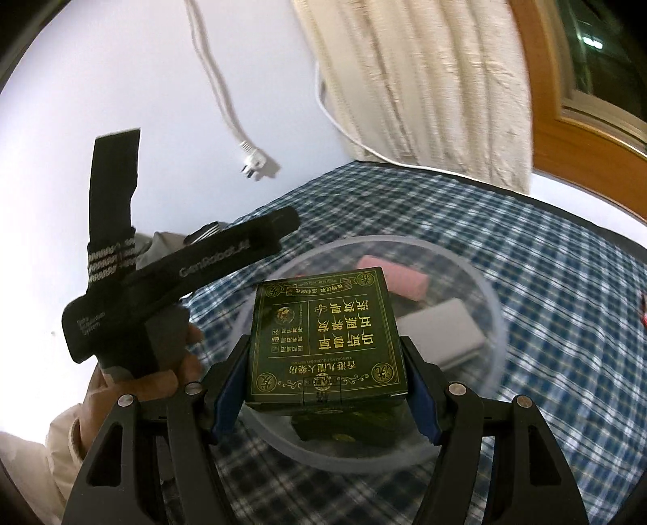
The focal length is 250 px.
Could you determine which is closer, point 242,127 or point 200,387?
point 200,387

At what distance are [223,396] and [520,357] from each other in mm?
213

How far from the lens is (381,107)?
40.6 cm

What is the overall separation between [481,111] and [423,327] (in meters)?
0.382

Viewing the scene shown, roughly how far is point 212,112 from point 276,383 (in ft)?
1.599

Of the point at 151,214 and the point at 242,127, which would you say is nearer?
the point at 151,214

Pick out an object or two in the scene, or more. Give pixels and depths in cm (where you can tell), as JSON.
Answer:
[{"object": "clear bowl", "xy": [495, 323]}, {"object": "green box", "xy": [327, 339], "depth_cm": 10.1}]

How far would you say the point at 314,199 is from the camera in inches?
17.95

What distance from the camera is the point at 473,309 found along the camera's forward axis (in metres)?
0.178

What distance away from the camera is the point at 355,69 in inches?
14.14

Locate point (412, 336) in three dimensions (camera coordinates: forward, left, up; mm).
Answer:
(166, -63, -44)

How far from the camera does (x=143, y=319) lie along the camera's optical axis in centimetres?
8.7

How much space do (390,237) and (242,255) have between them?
184mm

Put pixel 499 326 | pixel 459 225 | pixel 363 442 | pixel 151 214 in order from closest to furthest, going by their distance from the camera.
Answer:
pixel 363 442 < pixel 499 326 < pixel 459 225 < pixel 151 214

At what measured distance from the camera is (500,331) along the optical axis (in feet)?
0.469

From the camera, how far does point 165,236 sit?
41.1 centimetres

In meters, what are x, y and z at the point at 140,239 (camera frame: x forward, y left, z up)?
(0.376, 0.349, 0.065)

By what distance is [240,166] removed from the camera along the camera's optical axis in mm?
451
